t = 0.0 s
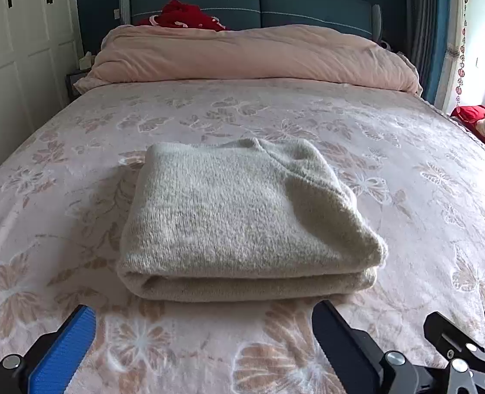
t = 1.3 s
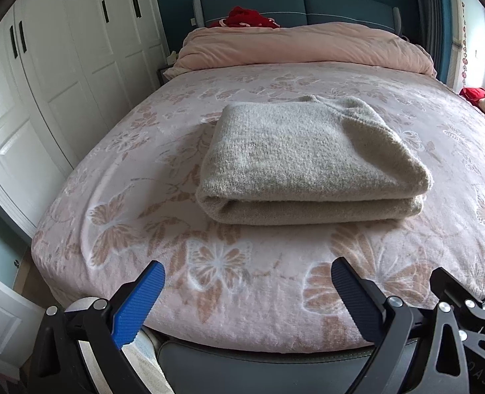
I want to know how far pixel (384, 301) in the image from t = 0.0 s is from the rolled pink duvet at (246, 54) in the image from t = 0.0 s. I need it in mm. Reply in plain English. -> Roughly 947 millimetres.
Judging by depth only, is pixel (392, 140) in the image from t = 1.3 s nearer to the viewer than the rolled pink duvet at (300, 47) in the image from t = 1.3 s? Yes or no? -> Yes.
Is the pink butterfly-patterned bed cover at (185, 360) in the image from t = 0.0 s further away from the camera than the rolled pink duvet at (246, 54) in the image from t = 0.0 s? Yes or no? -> No.
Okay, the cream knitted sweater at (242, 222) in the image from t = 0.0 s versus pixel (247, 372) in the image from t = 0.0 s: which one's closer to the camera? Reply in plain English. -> Pixel (247, 372) in the image from t = 0.0 s is nearer.
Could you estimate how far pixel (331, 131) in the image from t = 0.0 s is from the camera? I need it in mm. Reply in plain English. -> 575 millimetres or so.
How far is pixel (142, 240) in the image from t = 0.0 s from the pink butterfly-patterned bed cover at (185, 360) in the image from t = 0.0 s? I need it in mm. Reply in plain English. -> 103 millimetres
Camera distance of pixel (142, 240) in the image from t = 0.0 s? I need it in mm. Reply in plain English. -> Roughly 195 millimetres from the viewpoint.
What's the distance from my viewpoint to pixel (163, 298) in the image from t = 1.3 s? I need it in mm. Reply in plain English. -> 161 millimetres from the camera.
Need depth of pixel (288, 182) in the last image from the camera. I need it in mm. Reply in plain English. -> Somewhere near 165 millimetres.
